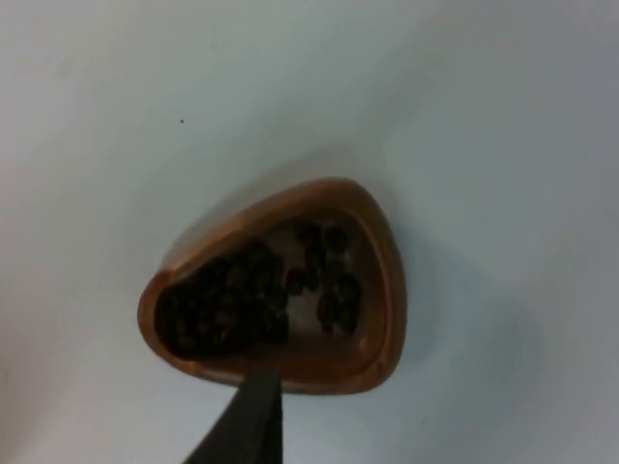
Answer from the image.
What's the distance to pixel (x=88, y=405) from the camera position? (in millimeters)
232 millimeters
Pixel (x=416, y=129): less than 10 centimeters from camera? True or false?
False
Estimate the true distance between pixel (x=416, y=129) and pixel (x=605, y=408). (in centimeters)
13.5 centimeters
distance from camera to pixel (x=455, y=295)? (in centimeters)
23.2 centimeters
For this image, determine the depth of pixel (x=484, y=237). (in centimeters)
23.1 centimeters
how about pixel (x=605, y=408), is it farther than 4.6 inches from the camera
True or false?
True
